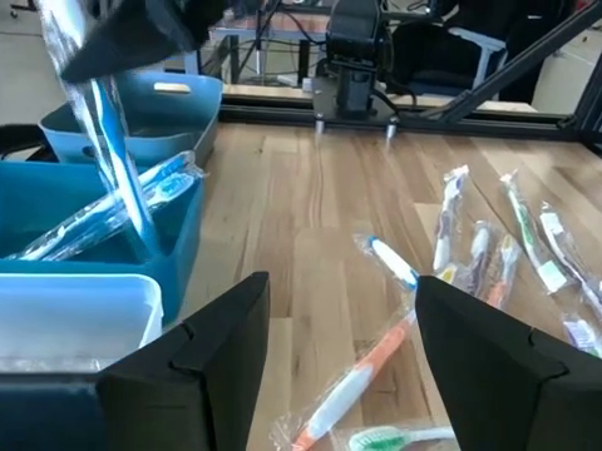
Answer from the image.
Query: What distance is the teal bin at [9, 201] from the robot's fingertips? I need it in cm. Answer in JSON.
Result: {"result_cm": 36.5}
